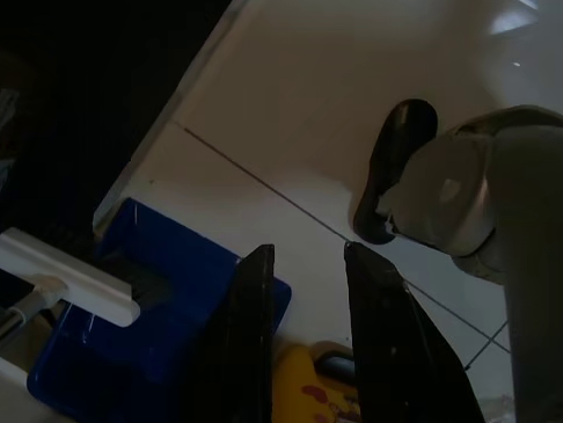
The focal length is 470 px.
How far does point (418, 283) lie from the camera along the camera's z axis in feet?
2.29

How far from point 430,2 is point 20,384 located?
71.6cm

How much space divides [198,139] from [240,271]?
1.847 feet

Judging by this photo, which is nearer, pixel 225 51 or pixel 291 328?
pixel 225 51

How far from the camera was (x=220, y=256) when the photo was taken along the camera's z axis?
2.265ft

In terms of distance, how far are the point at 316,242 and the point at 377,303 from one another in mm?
602

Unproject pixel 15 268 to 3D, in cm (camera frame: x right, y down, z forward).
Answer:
(-32.9, 7.0, 58.4)

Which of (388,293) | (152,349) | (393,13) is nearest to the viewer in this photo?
(388,293)

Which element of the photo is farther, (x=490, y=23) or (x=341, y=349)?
(x=341, y=349)

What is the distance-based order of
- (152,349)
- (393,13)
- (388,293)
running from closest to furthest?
1. (388,293)
2. (393,13)
3. (152,349)

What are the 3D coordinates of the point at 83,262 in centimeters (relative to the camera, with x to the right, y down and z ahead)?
(-25.4, 6.6, 60.8)

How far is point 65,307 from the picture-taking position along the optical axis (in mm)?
624

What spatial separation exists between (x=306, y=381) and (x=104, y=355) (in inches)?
12.04

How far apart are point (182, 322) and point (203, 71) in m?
0.36

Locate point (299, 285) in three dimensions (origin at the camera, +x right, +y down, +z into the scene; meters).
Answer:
(0.027, 0.111, 0.705)

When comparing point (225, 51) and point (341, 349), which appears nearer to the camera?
point (225, 51)

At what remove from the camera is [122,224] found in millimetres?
656

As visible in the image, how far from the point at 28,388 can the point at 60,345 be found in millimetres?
63

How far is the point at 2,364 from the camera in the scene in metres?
0.62

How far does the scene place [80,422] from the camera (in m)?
0.62

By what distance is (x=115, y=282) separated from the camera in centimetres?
60.6

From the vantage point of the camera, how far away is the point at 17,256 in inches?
22.95

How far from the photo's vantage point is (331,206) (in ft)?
2.19
